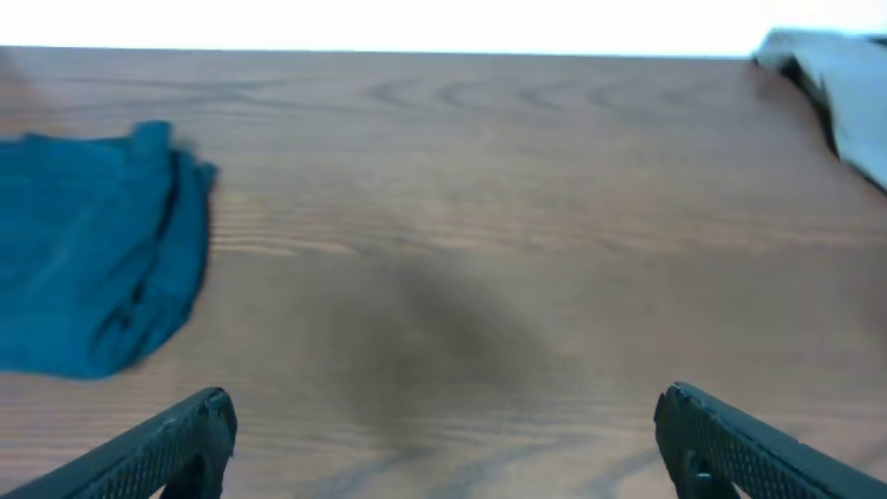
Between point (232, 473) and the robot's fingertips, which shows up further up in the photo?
the robot's fingertips
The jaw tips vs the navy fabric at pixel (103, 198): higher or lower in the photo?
lower
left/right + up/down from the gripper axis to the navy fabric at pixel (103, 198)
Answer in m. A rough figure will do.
left by 0.31 m, down by 0.06 m
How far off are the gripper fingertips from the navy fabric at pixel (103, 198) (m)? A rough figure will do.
about 0.44 m
